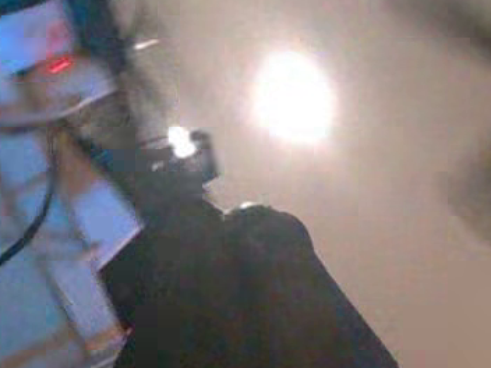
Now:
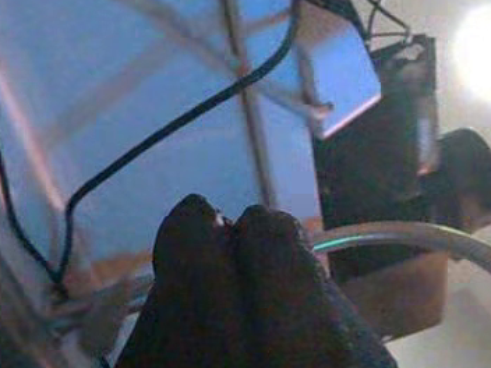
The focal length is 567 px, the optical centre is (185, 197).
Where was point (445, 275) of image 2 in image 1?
hidden
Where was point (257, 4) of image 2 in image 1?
[20, 171]
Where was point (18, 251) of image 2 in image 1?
out of view
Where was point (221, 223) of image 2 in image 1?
on the gripper
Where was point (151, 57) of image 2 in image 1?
out of view
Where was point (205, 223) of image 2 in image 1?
on the gripper
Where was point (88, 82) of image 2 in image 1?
out of view
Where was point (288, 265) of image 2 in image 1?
on the gripper
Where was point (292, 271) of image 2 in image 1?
on the gripper
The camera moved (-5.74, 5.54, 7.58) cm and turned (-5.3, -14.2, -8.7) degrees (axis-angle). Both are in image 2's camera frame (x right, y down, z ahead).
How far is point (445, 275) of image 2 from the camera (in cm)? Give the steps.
Same point in image 1: hidden, so can't triangulate
Estimated depth ≈ 62.4 cm
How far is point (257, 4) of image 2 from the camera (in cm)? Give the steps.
Same point in image 1: (20, 171)
Lens distortion: small
With the camera's turn undone = (20, 171) rotated by (5.3, 14.2, 8.7) degrees = (173, 106)
Shift in y = 106 − 4 = 102 px
Pixels from centre = 106 − 197 = -91 px
Depth = (focal length × move down − pixels from centre × move ahead) / shift = (567 × 5.54 − (-91) × 7.58) / 102 = (3141.18 − (-689.78)) / 102 = 3830.96 / 102 = 37.6 cm
